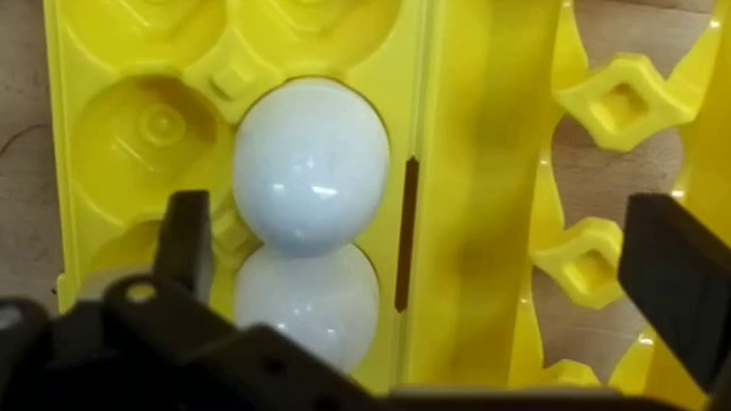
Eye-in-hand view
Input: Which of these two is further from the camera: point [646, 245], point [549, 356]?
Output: point [549, 356]
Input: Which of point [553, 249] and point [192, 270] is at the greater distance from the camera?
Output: point [553, 249]
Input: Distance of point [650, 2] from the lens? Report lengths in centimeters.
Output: 24.8
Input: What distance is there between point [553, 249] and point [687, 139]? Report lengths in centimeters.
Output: 5.2
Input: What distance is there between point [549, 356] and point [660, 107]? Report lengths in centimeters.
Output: 12.3
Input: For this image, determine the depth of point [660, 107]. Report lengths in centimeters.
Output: 20.0
